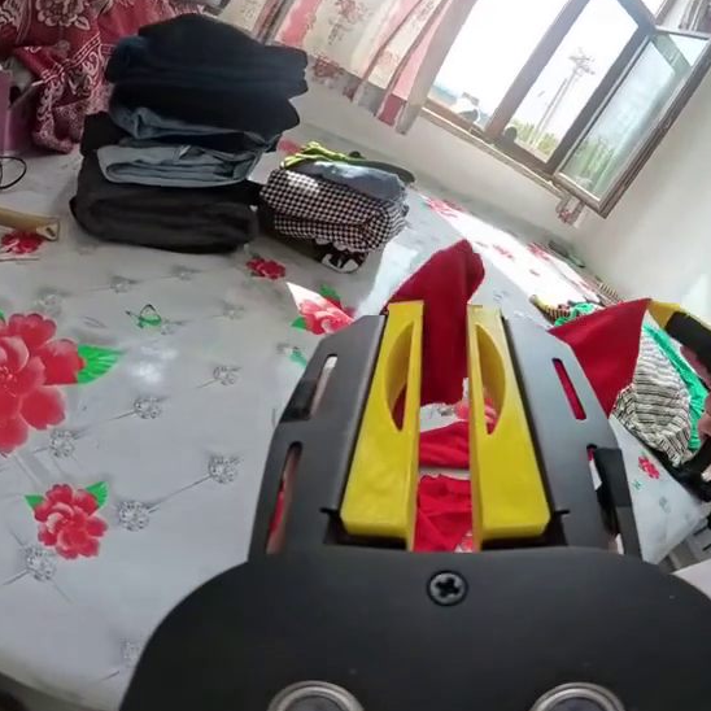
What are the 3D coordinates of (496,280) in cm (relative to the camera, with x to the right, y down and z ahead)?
(51.0, -27.1, 124.1)

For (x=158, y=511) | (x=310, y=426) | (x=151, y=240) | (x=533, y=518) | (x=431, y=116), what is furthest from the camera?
(x=431, y=116)

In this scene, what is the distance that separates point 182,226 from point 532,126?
237.1 centimetres

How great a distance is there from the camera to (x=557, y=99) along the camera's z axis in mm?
1835

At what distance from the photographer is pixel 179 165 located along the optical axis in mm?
598

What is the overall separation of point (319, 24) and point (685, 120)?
2483 mm

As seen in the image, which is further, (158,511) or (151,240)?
(151,240)

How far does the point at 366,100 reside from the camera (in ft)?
5.283

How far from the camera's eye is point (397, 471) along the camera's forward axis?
2.90 inches

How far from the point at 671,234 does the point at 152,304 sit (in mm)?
2667

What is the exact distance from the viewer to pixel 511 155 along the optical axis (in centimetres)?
198.5

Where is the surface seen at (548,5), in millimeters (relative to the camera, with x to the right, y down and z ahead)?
(1095, -2269, 1410)

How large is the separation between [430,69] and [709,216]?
194.3cm

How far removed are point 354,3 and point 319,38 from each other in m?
0.255

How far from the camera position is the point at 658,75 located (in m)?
1.444

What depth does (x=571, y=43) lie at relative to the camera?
1.559 metres

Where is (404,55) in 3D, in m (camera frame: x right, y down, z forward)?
(0.160, -1.547, 1.483)

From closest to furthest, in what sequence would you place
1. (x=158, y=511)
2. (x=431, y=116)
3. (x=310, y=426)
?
(x=310, y=426) → (x=158, y=511) → (x=431, y=116)

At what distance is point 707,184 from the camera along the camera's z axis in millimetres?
1366

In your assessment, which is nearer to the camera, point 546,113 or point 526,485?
point 526,485

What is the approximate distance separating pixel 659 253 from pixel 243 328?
2.495m

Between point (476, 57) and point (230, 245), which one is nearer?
point (230, 245)

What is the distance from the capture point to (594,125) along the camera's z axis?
6.104ft
